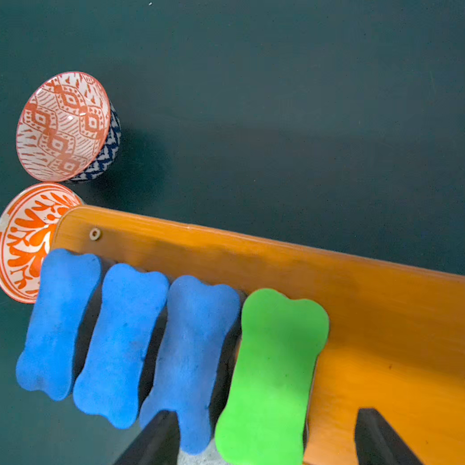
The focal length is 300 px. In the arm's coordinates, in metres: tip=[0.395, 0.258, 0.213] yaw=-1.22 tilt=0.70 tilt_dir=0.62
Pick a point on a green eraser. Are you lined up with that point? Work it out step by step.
Green eraser: at (271, 384)
Where the gripper would land, going straight down: (284, 407)
Offset right in the image ≈ -0.005 m
Offset up in the image ≈ 0.008 m
Image right, in the arm's axes = (cos(yaw), sin(yaw)) = (cos(-1.22), sin(-1.22)) = (0.344, -0.939)
Image up, in the arm's axes = (-sin(yaw), cos(yaw)) = (0.939, 0.344)
Move = offset right × image right + offset up × image up = -0.005 × (0.344, -0.939) + 0.008 × (0.939, 0.344) = (0.006, 0.007) m
Goal = tip + move = (0.395, 0.258) + (0.006, 0.007) = (0.401, 0.265) m
Length of the move = √(0.006² + 0.007²) = 0.009 m
Lined up (within 0.02 m)? 0.009 < 0.02, so yes
